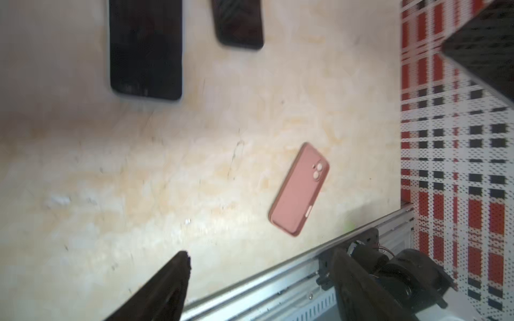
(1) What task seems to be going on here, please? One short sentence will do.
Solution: The gripper seems to be about to pick up or sort items lying on the table, though the exact task isn't clear.
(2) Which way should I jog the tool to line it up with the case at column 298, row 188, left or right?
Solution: Right.
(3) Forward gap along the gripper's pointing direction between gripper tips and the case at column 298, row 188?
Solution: Approximately 20.7 centimetres.
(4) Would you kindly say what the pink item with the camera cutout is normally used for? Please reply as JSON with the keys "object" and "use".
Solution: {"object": "phone case", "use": "protecting a phone from knocks and scratches"}
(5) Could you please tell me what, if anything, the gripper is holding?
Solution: Nothing that can be seen.
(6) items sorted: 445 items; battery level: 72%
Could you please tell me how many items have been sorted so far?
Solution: 445 items
